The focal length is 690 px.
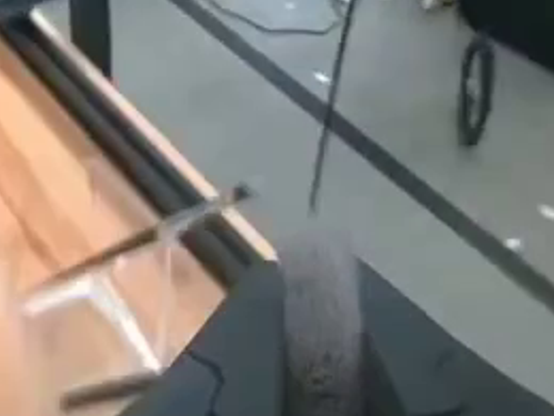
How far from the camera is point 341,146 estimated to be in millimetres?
1736

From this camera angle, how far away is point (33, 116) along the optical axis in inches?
16.85

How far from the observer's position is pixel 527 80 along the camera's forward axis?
2.07 m

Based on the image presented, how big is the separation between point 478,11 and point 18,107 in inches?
79.70

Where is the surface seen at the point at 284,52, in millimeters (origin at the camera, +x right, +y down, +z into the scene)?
(19, -454, 1997)

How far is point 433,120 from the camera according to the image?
1.86m

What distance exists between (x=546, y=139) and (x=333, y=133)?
23.05 inches

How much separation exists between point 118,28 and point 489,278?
121.5cm

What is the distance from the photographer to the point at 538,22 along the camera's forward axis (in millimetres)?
2078

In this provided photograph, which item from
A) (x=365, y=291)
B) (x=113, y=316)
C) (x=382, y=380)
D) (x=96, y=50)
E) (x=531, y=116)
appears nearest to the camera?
(x=382, y=380)

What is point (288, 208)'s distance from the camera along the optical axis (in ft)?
5.11

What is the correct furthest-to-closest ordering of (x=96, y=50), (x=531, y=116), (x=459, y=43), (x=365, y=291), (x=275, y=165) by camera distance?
(x=459, y=43) > (x=531, y=116) > (x=275, y=165) > (x=96, y=50) > (x=365, y=291)

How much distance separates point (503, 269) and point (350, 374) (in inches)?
59.96

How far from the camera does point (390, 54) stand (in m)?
2.07

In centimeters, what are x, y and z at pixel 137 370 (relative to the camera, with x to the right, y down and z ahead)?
(-6.5, 7.4, 31.8)

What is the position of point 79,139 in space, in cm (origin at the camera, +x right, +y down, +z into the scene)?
(-12.3, -4.3, 42.1)

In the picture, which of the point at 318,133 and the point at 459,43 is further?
the point at 459,43

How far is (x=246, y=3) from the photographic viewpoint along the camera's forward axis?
216.3cm

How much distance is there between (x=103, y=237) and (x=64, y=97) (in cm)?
11.8

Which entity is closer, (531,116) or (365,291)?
(365,291)

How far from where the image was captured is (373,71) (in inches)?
78.28

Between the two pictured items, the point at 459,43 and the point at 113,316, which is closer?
the point at 113,316

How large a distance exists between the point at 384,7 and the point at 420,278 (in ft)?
3.73
